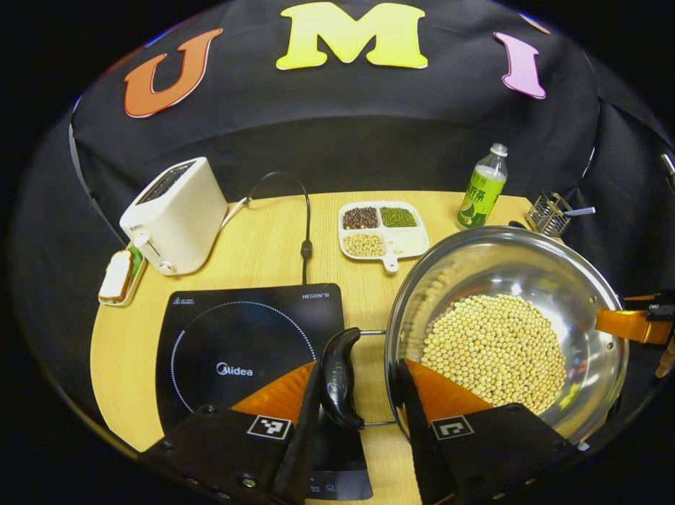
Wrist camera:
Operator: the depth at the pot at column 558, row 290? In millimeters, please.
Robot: Somewhere near 209 mm.
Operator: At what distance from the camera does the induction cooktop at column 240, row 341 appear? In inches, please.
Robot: The depth is 8.5 in.
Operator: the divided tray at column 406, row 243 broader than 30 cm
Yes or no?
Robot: no
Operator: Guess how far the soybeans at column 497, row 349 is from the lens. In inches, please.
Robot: It's about 7.6 in away.
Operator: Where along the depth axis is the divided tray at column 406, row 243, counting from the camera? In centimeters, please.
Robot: Maybe 37.1 cm.
